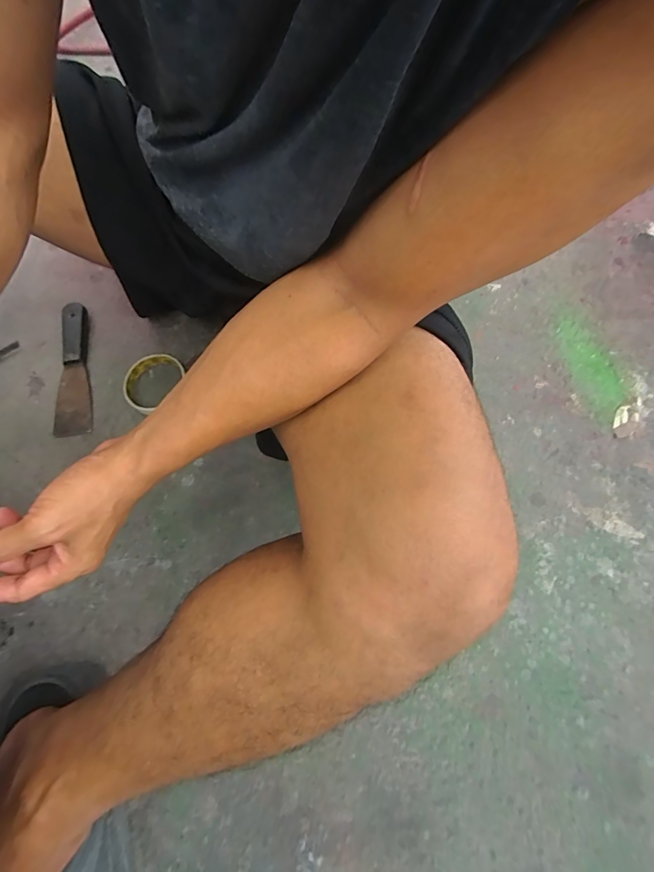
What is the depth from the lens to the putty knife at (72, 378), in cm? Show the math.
Edge pixels: (73, 302), (72, 437)
Physical size across the line of sight ≈ 18.6 cm
Apparent size = √((73 - 72)² + (437 - 302)²) = 135 px
Focal length ≈ 380 px
Depth = focal length × physical size / apparent size = 380 × 18.6 / 135 = 52.4 cm
